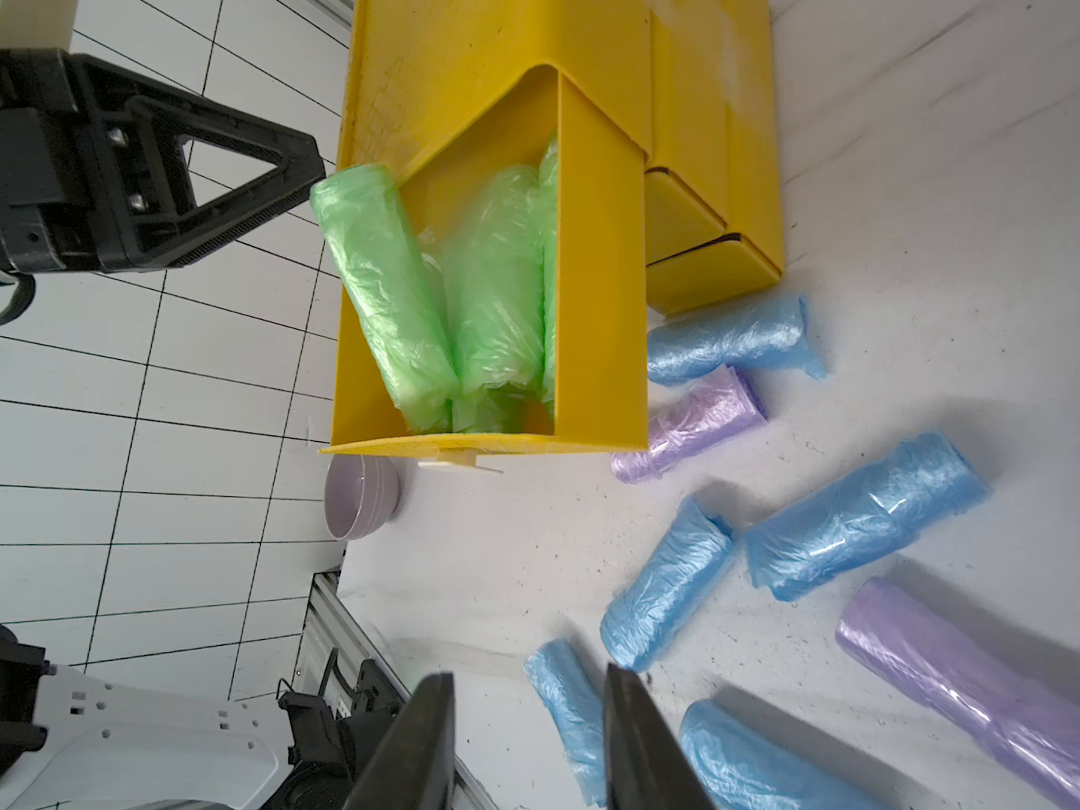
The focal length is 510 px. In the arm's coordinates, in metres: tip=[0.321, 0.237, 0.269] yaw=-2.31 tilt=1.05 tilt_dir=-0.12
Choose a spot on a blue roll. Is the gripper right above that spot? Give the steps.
Blue roll: at (568, 711)
Spot straight below the gripper: (857, 636)
Gap right in the image ≈ -0.189 m
Gap up in the image ≈ -0.056 m
Image right, in the arm's axes = (cos(yaw), sin(yaw)) = (cos(-2.31), sin(-2.31)) = (-0.674, -0.739)
Image up, in the arm's axes = (-sin(yaw), cos(yaw)) = (0.739, -0.674)
Move = gap right × image right + gap up × image up = -0.189 × (-0.674, -0.739) + (-0.056) × (0.739, -0.674) = (0.086, 0.177) m
Target = tip + move = (0.321, 0.237) + (0.086, 0.177) = (0.407, 0.414) m
Length of the move = √(0.086² + 0.177²) = 0.197 m
Lined up (within 0.02 m)? 0.197 ≥ 0.02, so no
